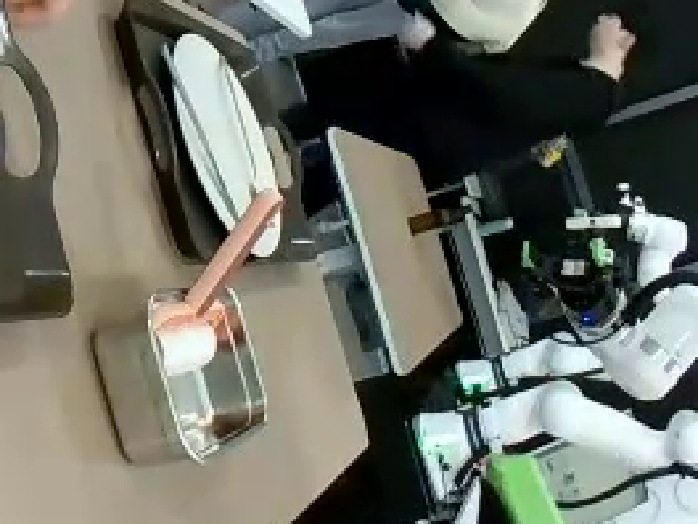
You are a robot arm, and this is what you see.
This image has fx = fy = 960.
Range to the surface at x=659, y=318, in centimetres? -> approximately 131.5 cm
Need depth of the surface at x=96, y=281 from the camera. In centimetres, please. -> approximately 70.1 cm
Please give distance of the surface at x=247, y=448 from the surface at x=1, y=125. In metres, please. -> approximately 0.395 m
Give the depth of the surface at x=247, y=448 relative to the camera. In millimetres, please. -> approximately 880 mm
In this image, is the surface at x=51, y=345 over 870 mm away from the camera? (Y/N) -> N
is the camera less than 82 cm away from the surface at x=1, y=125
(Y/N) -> Y
